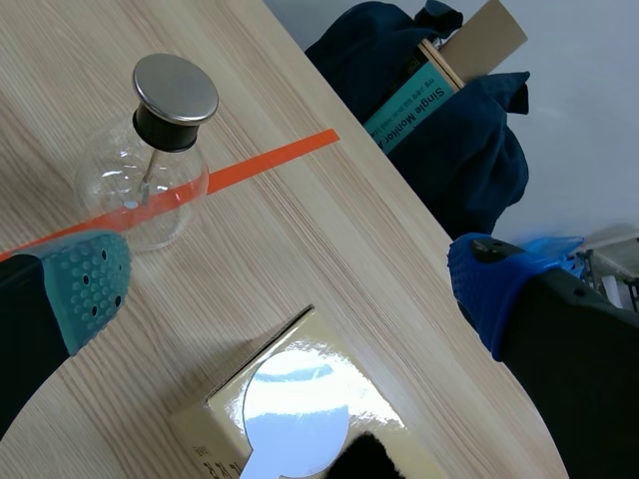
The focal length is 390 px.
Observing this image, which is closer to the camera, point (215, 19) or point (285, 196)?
point (285, 196)

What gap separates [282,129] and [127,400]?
343mm

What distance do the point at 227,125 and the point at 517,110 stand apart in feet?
1.646

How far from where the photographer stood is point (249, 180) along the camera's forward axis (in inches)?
16.84

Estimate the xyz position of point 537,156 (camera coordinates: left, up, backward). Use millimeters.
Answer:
(-766, 294, -1400)

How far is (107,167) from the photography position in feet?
0.874

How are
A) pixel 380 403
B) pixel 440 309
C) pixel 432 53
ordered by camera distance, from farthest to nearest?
pixel 432 53, pixel 440 309, pixel 380 403

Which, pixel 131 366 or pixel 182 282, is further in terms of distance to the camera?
pixel 182 282

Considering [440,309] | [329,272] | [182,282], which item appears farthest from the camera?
[440,309]

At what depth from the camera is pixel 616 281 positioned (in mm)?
2052

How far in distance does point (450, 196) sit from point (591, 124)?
38.16 inches

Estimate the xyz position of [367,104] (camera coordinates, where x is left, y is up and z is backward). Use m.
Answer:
(-0.068, 0.214, -0.627)

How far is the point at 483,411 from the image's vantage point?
1.496 ft

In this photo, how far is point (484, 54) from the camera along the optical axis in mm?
566

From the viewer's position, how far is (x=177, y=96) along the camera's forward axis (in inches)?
8.93

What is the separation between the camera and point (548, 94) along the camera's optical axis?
1.177m

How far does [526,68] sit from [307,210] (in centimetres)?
99.7

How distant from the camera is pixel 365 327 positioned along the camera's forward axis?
42.1 cm

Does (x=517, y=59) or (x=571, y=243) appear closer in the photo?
(x=517, y=59)

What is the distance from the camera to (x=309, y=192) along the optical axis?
0.467 meters

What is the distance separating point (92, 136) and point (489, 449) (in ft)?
1.722

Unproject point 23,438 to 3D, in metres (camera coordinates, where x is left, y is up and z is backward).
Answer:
(0.189, -0.126, -0.241)

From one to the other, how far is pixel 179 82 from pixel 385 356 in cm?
32.6
